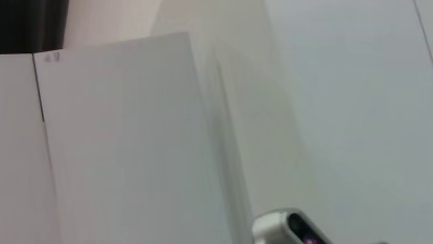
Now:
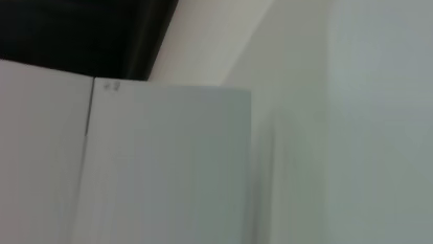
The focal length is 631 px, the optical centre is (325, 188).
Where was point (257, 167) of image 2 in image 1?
[212, 101]
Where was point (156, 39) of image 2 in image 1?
[62, 6]
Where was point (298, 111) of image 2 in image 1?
[240, 38]
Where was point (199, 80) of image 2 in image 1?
[124, 35]
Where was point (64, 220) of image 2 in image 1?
[47, 192]
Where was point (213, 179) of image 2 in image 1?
[175, 122]
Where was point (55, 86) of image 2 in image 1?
out of view
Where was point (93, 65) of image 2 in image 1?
[3, 49]
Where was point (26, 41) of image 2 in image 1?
out of view
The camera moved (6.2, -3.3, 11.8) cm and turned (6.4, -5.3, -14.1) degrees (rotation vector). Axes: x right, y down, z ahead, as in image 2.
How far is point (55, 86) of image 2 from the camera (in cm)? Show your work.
Match in image 1: out of view, so can't triangulate
Depth by eye ~ 137.8 cm
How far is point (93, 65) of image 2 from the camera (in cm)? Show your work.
Match in image 1: (3, 49)
Lens distortion: too large to triangulate
Depth by eye ~ 329.1 cm
